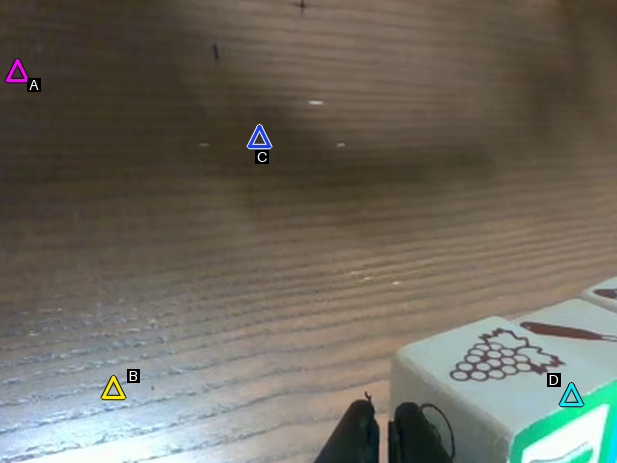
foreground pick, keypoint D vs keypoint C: Keypoint D
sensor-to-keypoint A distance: 15.5 cm
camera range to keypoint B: 16.4 cm
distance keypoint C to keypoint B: 9.2 cm
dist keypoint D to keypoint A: 16.0 cm
